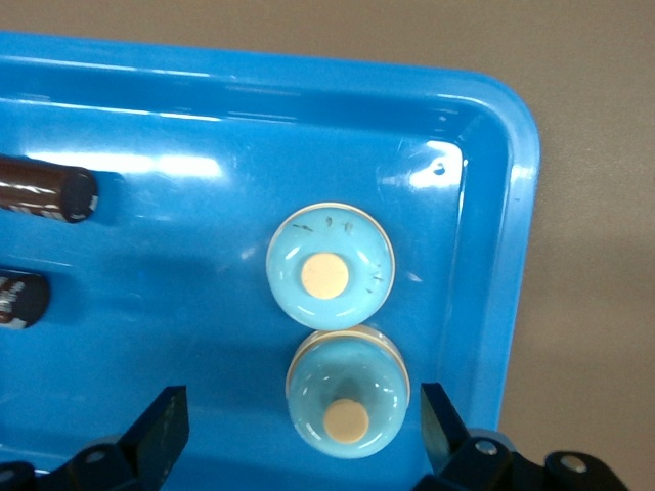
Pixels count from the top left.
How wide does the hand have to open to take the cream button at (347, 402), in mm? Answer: About 20 millimetres, judging by the image.
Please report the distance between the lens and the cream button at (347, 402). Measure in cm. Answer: 17.6 centimetres.
